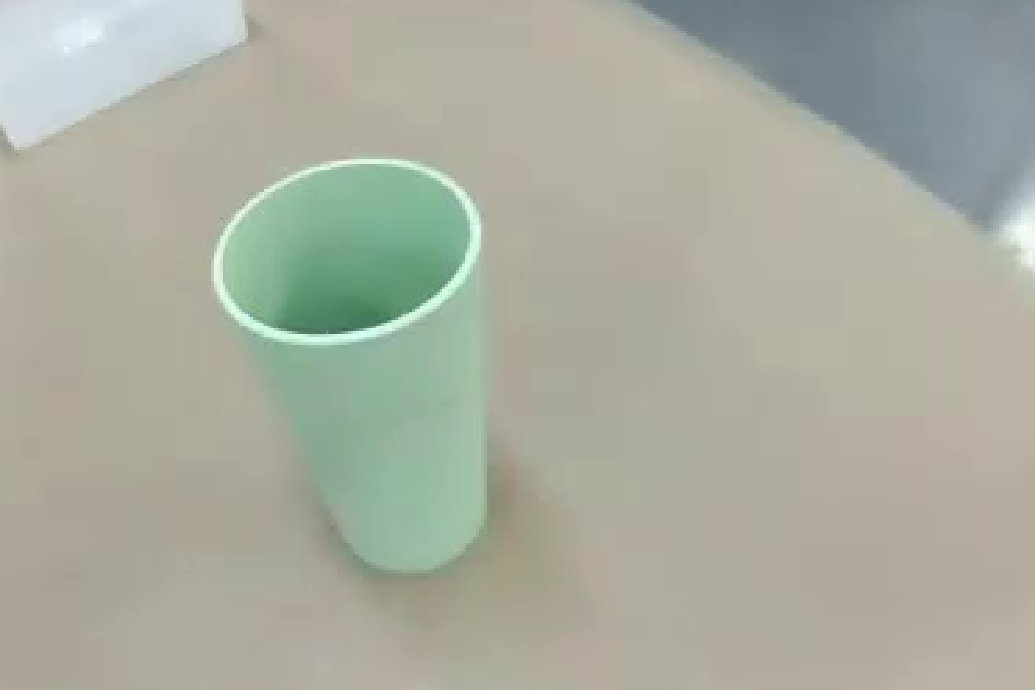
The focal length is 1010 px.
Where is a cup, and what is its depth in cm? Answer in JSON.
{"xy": [357, 363], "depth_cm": 30.5}
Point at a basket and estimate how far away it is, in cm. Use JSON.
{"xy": [123, 51], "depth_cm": 64.6}
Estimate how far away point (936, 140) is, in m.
1.830
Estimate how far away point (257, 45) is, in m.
0.702
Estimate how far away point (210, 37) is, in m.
0.683
